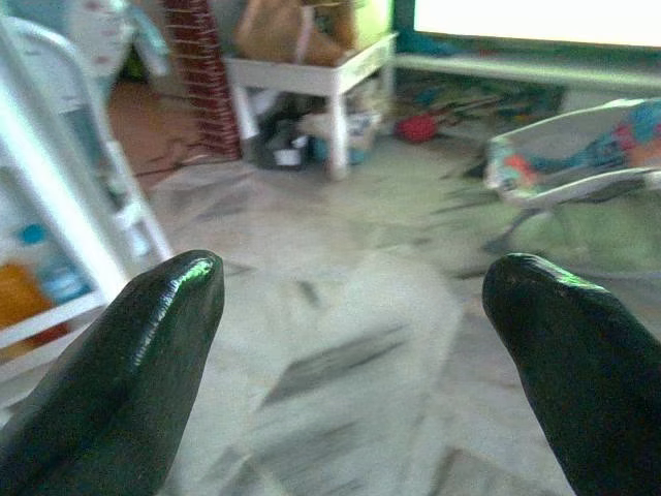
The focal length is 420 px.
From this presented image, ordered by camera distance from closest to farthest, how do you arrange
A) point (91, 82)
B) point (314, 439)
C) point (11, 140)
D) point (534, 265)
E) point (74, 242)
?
point (534, 265) → point (11, 140) → point (74, 242) → point (91, 82) → point (314, 439)

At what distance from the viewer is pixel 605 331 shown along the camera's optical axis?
0.214 feet

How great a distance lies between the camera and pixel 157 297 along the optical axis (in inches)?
2.79

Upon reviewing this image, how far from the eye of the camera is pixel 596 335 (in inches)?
2.60

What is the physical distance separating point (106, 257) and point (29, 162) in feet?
0.561

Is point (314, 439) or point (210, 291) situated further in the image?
point (314, 439)

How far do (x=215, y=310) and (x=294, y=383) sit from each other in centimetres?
86.8

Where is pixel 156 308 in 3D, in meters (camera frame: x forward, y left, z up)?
(0.069, 0.029, -0.010)

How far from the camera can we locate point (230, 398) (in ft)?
2.968

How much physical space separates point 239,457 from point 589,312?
878mm

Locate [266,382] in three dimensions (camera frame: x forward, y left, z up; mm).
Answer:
(924, 149, -292)

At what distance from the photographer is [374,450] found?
0.811m

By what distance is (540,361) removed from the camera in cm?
8.2

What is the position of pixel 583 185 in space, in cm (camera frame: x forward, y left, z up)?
(95.4, -55.9, 14.4)

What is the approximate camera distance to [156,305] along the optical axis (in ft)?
0.228

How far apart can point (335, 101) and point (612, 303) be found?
54.05 inches

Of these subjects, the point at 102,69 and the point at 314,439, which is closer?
the point at 102,69

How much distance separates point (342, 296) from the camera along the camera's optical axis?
1.091 m

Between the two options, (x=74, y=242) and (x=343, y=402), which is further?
(x=343, y=402)

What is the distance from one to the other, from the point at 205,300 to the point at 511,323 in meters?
0.065

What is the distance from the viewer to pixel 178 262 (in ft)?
0.276

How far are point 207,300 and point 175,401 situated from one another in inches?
0.87

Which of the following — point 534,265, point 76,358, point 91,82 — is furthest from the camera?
point 91,82
